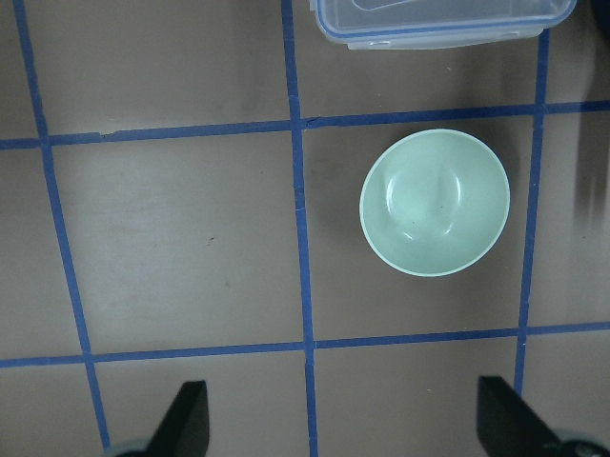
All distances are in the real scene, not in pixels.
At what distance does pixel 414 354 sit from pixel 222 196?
0.896 feet

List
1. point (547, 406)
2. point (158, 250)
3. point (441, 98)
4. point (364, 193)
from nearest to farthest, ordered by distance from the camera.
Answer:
1. point (364, 193)
2. point (441, 98)
3. point (158, 250)
4. point (547, 406)

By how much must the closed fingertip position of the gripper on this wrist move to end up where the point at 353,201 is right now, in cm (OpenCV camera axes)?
(3.5, -8.5, 29.1)

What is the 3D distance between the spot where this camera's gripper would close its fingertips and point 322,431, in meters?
0.404

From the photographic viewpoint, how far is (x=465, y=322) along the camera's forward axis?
0.488 meters

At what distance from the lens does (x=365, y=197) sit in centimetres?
40.4

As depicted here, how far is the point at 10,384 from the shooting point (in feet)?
1.629

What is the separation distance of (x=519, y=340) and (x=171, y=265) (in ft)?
1.282

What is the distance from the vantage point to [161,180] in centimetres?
44.0

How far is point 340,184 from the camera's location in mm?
446

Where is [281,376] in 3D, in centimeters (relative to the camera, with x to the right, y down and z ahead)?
(-2.9, 16.7, 50.0)

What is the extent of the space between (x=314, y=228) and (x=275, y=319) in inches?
4.35

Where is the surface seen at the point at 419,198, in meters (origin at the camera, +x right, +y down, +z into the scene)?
(0.113, -0.030, 0.446)

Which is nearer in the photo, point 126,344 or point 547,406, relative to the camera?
point 126,344

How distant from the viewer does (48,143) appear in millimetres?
429

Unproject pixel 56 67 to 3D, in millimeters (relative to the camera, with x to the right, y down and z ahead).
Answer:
(-233, -151, 411)

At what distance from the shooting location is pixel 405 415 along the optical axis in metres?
0.517

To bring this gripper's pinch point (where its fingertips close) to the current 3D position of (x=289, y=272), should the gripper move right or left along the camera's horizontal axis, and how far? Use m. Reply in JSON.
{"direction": "left", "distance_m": 0.030}

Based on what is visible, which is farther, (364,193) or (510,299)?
(510,299)

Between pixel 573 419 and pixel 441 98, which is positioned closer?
pixel 441 98

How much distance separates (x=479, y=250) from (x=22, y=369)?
504 millimetres

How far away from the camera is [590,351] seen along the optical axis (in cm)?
50.0

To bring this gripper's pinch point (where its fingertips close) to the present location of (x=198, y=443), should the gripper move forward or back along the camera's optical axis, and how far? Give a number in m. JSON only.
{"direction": "back", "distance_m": 0.027}

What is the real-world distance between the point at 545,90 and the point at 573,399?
1.163 ft

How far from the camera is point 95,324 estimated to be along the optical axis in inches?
18.86

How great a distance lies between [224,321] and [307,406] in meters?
0.141

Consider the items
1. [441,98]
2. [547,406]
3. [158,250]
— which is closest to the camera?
[441,98]
